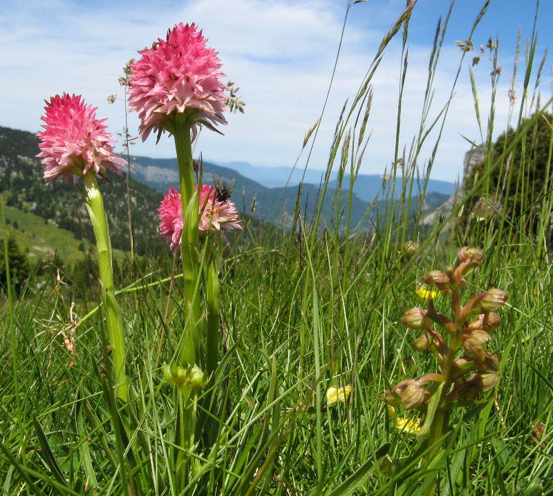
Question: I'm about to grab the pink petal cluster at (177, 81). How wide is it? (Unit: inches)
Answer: 1.0 inches.

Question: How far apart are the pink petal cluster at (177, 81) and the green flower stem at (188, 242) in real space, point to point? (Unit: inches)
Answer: 1.6 inches.

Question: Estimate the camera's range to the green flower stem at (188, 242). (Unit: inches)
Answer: 7.6 inches.

